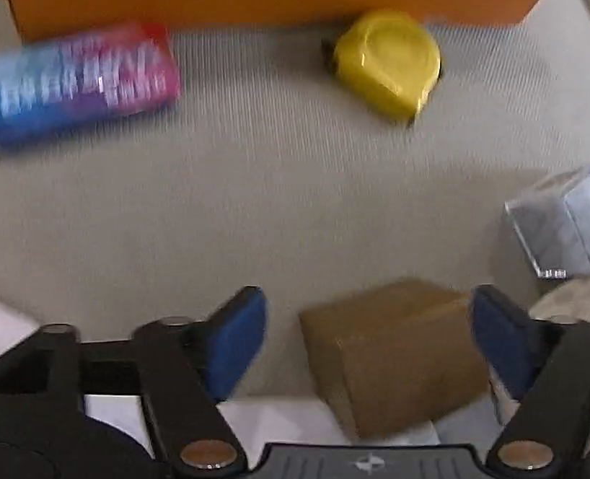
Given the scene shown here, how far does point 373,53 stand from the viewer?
0.837 feet

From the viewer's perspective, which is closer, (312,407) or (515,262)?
(312,407)

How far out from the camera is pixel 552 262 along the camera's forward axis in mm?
244

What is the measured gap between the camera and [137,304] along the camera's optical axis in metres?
0.21

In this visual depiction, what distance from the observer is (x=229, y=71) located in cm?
25.2

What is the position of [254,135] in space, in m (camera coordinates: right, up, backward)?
(-0.019, 0.047, -0.244)

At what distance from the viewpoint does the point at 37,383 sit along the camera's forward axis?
88 millimetres

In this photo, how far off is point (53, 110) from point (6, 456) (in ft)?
0.61

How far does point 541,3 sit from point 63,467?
0.39m

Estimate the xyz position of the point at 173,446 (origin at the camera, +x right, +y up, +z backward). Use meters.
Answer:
(-0.017, -0.028, -0.068)

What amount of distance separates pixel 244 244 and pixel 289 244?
0.065 feet

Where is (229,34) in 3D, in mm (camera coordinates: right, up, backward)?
(-35, 103, -259)

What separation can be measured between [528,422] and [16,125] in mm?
219

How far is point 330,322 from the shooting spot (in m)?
0.20

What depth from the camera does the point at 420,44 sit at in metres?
0.26

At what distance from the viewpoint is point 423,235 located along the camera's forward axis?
24.9cm

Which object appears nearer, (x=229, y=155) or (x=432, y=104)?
(x=229, y=155)

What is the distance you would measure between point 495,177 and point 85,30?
0.732ft

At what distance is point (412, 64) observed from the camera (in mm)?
259

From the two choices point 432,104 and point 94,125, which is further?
point 432,104

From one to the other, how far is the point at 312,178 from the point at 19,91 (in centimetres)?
13.9
